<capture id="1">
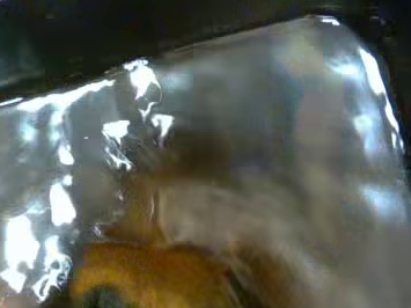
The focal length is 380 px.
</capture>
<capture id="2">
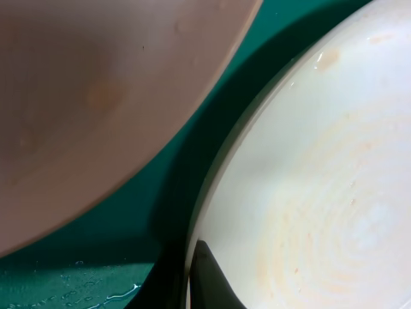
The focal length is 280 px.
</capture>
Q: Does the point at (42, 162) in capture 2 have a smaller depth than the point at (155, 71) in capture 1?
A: yes
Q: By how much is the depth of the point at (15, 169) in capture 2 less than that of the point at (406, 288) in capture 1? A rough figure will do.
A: 3 centimeters
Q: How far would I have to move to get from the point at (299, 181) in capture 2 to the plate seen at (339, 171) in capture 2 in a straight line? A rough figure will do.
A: ~2 centimeters
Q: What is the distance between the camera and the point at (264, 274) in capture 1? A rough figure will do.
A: ~10 centimeters
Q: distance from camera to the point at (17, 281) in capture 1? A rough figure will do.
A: ~9 centimeters
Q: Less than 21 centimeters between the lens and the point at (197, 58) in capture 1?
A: yes
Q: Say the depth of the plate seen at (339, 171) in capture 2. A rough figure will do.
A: ~11 centimeters
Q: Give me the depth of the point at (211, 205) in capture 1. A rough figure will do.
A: ~10 centimeters
